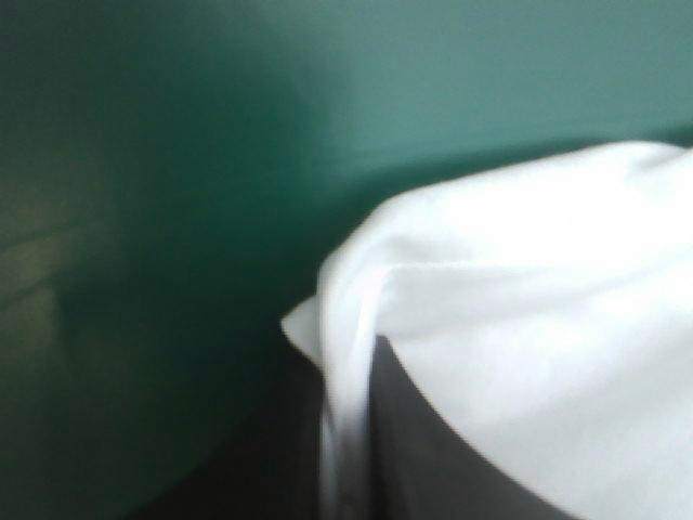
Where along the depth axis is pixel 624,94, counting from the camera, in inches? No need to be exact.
5 in
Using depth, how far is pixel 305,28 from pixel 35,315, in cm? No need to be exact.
8 cm
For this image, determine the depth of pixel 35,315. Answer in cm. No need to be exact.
11 cm
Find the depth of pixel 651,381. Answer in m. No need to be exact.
0.14 m
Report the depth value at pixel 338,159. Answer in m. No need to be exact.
0.11 m
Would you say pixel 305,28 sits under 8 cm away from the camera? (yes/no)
no
